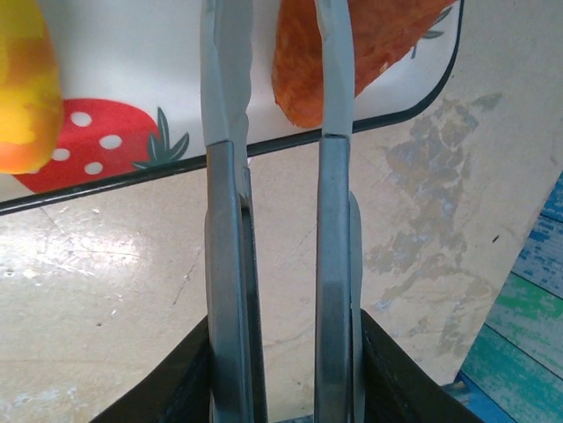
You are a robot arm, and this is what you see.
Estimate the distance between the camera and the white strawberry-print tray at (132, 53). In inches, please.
~6.1 inches.

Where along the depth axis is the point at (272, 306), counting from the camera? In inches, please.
~10.0 inches.

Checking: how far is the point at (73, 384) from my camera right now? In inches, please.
~8.2 inches.

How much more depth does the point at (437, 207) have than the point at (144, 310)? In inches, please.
~3.2 inches.

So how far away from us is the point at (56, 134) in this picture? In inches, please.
~5.3 inches.

